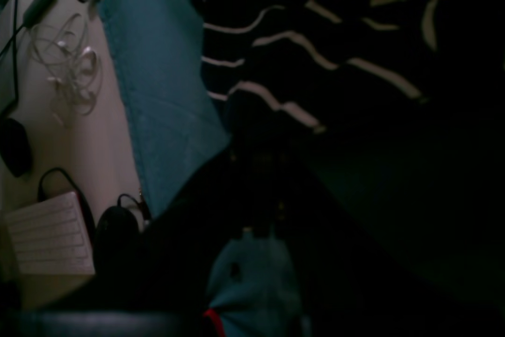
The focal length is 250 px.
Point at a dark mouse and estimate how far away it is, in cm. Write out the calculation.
Position in the image: (12, 137)
Edges: (6, 119), (21, 175)
Apparent size = √((21 − 6)² + (175 − 119)²) = 58 px
True size ≈ 11.1 cm
Distance = focal length × true size ÷ apparent size = 250 × 11.1 ÷ 58 = 47.8 cm
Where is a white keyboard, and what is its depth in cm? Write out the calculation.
Position in the image: (45, 225)
Edges: (39, 203), (59, 274)
Apparent size = √((59 − 39)² + (274 − 203)²) = 74 px
True size ≈ 12.4 cm
Distance = focal length × true size ÷ apparent size = 250 × 12.4 ÷ 74 = 41.9 cm
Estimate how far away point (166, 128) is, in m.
0.28
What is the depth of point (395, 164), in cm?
16.3
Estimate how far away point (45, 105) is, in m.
0.43
